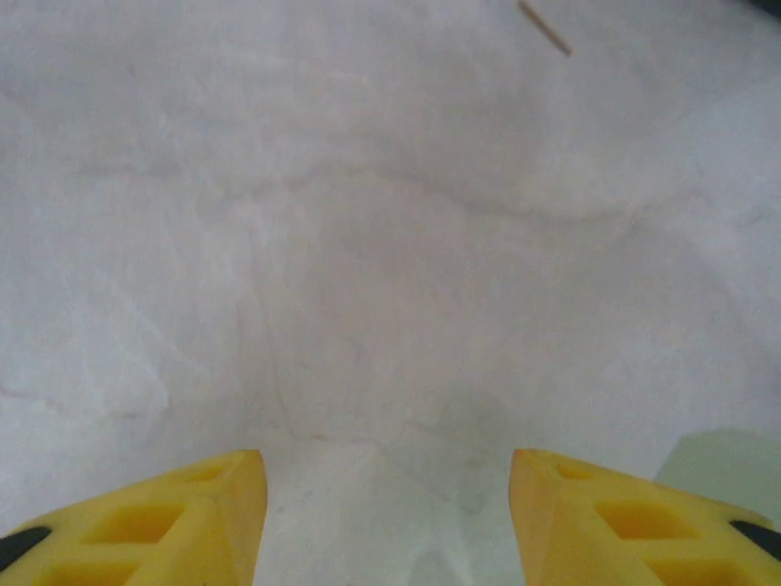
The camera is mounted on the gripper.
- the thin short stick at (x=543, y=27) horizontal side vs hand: right
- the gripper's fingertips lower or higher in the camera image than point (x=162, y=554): higher
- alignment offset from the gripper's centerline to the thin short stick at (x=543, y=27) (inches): right 3.4, up 3.5
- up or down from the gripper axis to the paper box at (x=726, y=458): down
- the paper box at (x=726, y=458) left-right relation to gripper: right
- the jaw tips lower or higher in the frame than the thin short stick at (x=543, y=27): lower
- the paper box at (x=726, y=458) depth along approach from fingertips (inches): 5.5
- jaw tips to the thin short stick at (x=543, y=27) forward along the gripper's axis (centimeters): 22.8
